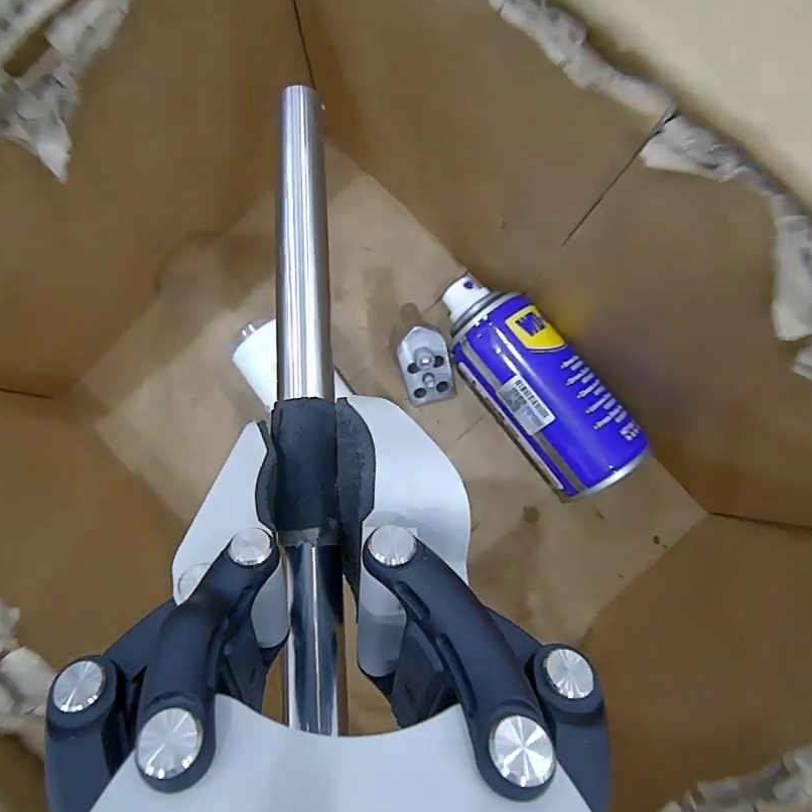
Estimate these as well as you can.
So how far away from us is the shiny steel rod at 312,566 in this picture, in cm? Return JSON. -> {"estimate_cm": 11.5}
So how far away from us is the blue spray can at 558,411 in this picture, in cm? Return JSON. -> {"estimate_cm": 20.7}
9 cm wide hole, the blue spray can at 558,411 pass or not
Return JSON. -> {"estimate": true}
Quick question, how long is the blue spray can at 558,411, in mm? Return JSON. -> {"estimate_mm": 116}
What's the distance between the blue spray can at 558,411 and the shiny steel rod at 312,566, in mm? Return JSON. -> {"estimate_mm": 139}
